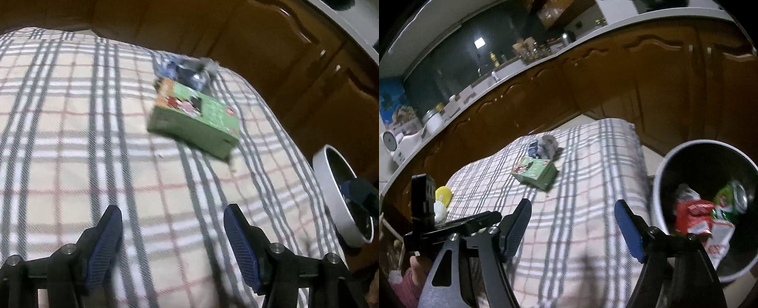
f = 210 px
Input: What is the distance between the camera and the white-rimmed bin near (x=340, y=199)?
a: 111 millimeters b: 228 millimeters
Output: b: 228 millimeters
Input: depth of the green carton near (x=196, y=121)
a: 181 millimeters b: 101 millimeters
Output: a: 181 millimeters
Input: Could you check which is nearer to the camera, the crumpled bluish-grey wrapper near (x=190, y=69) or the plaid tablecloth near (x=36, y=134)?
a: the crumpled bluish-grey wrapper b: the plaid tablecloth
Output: b: the plaid tablecloth
